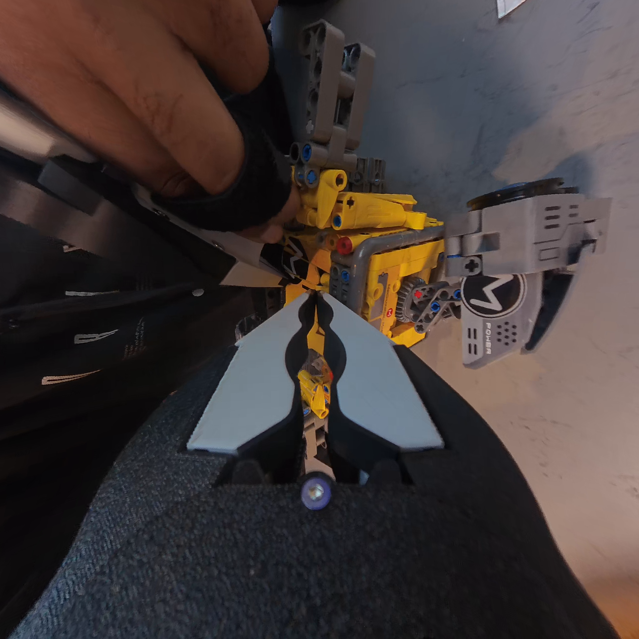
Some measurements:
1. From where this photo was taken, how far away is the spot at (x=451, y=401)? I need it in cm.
7.5
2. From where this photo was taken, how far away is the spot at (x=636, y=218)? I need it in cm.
12.1
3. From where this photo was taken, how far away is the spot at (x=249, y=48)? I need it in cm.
7.5
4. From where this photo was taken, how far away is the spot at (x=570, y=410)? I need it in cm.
16.2
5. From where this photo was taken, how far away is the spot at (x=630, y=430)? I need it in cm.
14.4
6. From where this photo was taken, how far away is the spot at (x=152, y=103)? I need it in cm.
6.2
